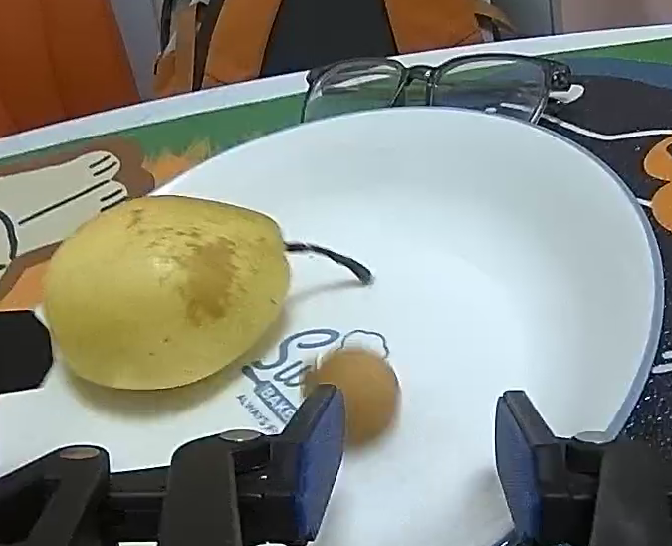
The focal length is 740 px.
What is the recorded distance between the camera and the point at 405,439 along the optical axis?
0.206 meters

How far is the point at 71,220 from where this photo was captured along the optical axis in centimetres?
38.9

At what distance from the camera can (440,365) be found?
22.2 centimetres

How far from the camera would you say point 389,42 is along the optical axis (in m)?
0.597

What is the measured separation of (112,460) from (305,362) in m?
0.071

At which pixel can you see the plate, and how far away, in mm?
(545, 216), 225 mm

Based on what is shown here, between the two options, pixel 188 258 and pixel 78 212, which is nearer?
pixel 188 258

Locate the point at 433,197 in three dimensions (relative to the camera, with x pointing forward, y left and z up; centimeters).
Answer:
(26.0, -3.4, 2.7)

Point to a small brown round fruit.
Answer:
[360, 381]

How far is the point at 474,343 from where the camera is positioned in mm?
223

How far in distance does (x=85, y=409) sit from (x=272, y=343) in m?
0.068

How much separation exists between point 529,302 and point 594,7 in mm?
1350

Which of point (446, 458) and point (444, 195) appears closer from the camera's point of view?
point (446, 458)

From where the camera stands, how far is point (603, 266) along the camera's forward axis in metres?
0.196

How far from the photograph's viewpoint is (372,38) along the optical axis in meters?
0.603

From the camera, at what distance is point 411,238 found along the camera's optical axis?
0.260 m

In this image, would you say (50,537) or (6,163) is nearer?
(50,537)

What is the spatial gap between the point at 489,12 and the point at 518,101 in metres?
0.325

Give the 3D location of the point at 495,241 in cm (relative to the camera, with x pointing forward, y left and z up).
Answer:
(24.0, -5.2, 1.0)
